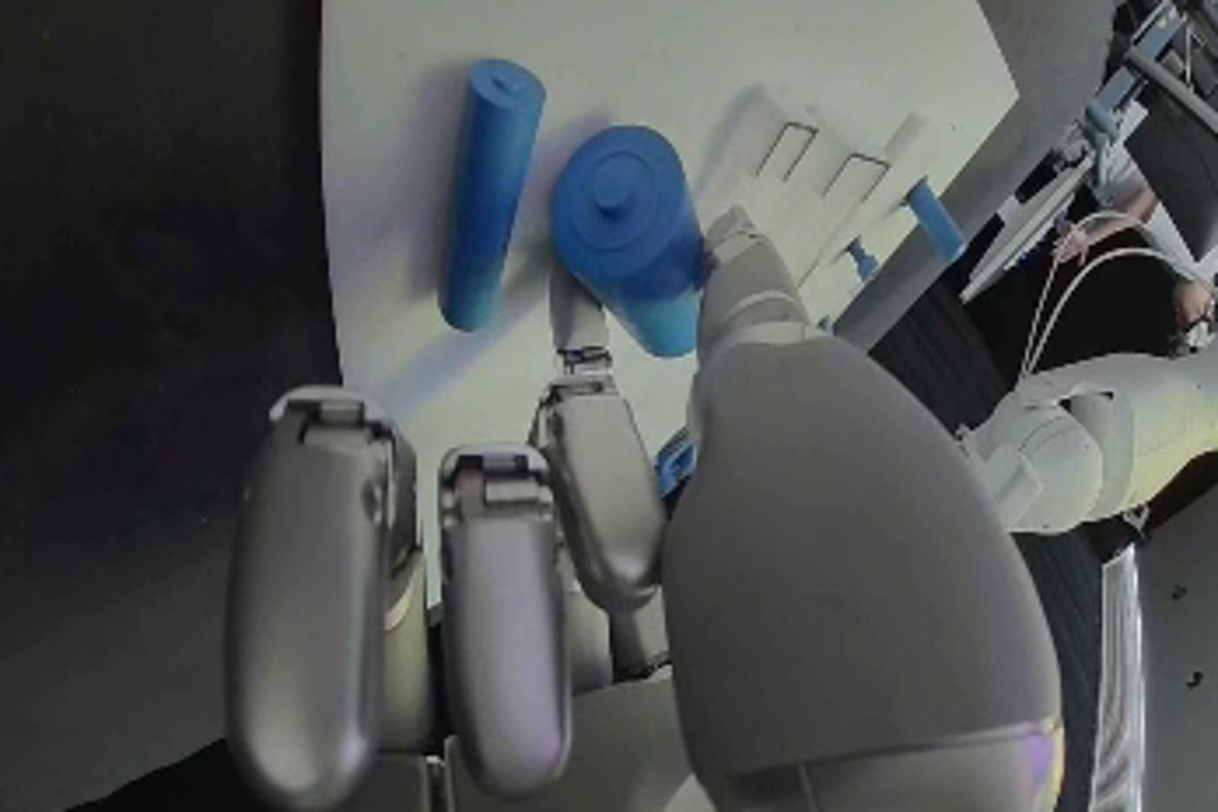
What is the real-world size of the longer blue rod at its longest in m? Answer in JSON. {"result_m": 0.050}
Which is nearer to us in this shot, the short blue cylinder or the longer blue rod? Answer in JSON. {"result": "longer blue rod"}
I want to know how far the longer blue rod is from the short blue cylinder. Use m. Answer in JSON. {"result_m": 0.033}
